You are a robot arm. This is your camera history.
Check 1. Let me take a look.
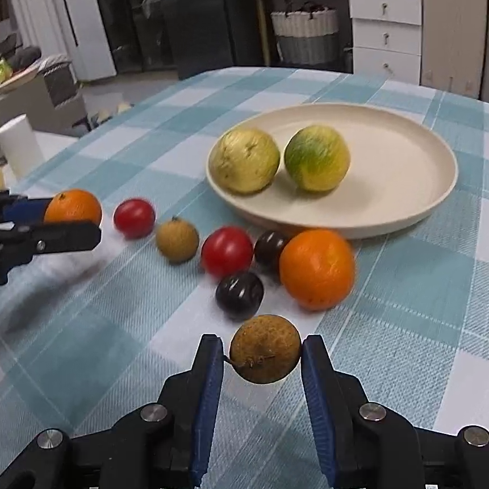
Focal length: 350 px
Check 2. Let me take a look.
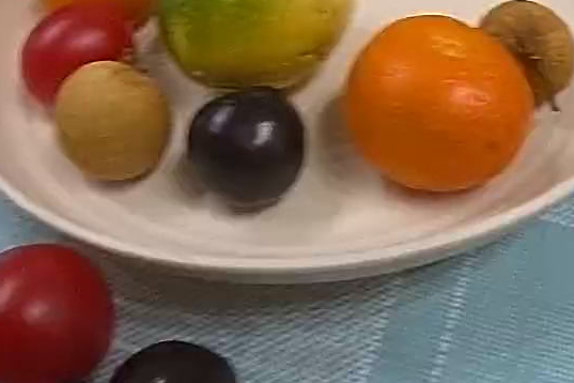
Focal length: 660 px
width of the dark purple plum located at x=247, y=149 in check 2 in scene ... 3 centimetres
